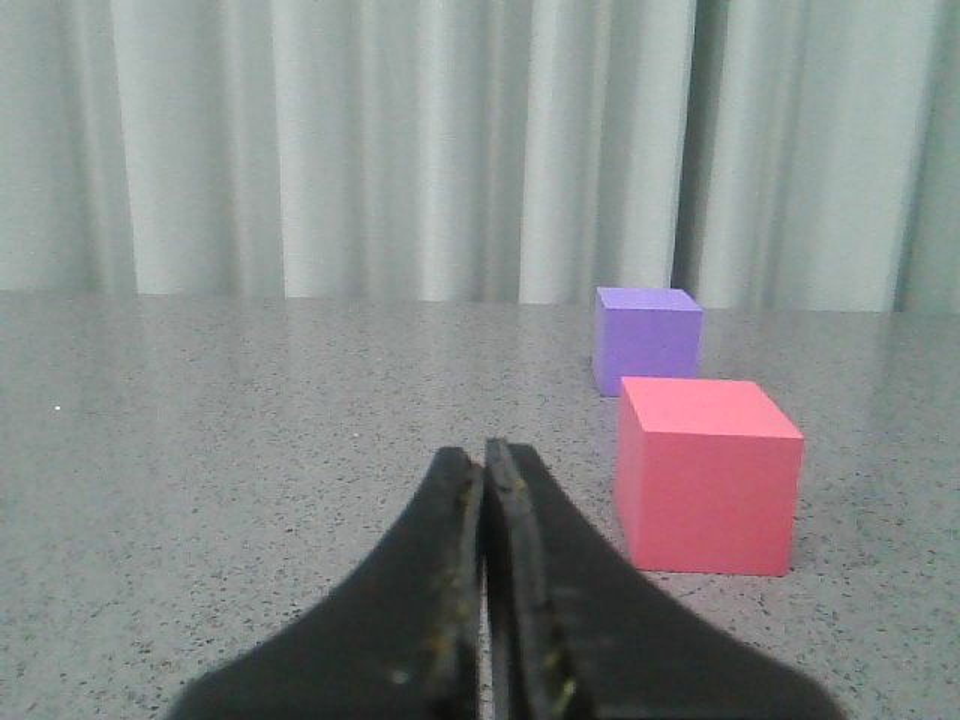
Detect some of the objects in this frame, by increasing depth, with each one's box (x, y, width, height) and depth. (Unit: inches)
red cube: [614, 376, 190, 198]; 11.1 in
purple cube: [592, 288, 110, 108]; 18.5 in

